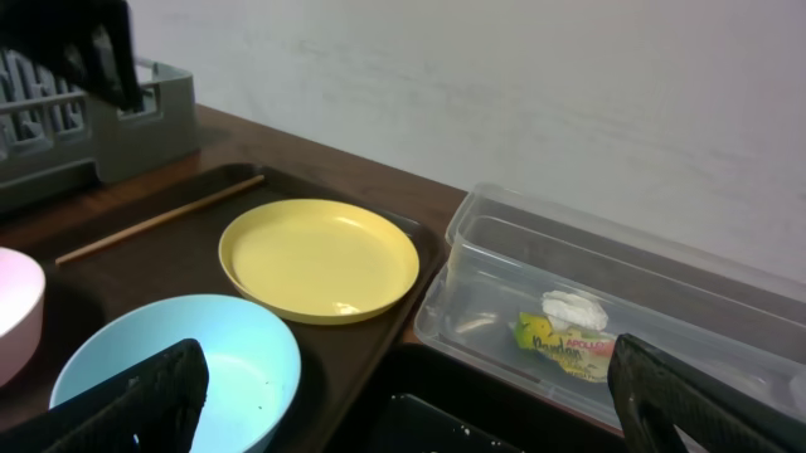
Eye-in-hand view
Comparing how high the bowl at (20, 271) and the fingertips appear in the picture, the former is higher.
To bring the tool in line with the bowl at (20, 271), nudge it left.
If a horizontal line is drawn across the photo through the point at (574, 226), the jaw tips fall below it.
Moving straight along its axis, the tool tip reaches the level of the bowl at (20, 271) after 6.0in.
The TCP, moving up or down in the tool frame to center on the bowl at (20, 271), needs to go 2.5in down.
